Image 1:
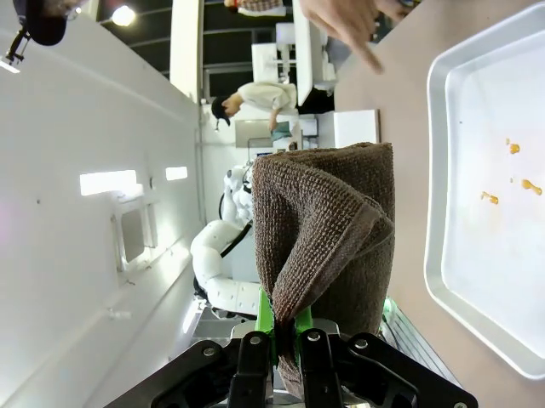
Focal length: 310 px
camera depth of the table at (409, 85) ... 0.51 meters
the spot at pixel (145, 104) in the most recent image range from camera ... 3.52 meters
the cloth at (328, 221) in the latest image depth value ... 0.11 meters
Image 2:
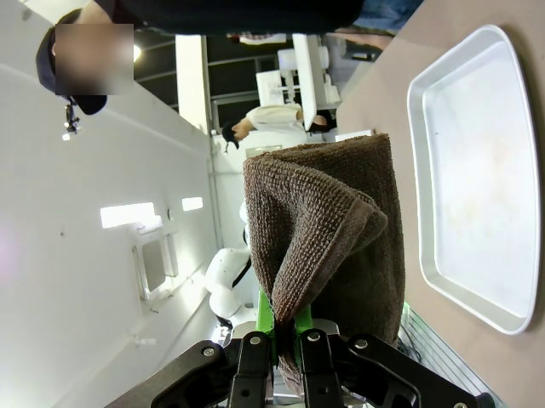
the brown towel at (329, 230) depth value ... 0.11 meters
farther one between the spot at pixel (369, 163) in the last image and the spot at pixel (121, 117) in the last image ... The spot at pixel (121, 117) in the last image
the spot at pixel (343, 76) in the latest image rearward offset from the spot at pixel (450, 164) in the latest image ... 3.51 meters
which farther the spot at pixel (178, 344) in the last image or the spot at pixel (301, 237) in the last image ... The spot at pixel (178, 344) in the last image
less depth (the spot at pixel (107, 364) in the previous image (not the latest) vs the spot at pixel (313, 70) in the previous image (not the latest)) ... The spot at pixel (313, 70) in the previous image (not the latest)
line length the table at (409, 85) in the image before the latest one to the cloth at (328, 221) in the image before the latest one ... 0.52 meters
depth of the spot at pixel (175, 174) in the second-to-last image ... 4.68 meters
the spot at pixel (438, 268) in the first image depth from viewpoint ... 0.43 meters
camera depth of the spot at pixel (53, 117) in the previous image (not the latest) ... 1.79 meters
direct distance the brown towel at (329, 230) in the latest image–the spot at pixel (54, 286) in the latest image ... 2.18 meters
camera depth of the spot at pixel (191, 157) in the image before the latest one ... 5.54 meters
